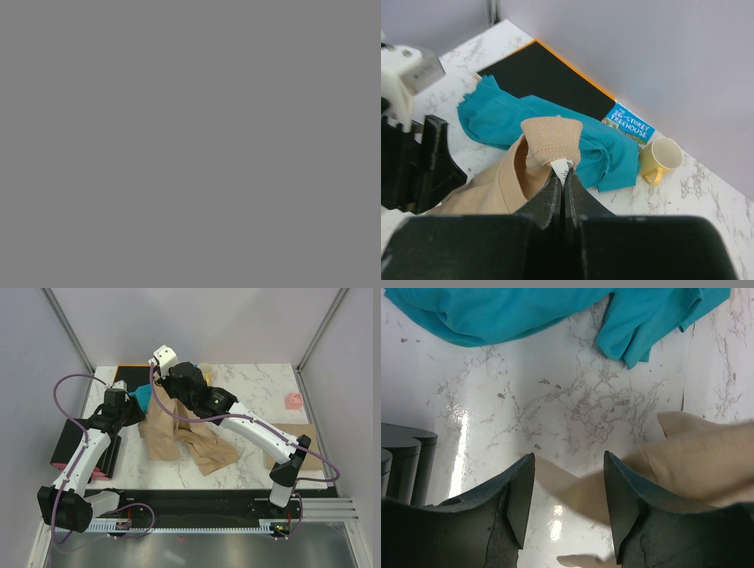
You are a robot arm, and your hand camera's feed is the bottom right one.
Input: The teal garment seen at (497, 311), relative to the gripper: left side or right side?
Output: Left
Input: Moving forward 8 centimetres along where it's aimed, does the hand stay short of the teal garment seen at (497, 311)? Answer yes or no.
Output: Yes
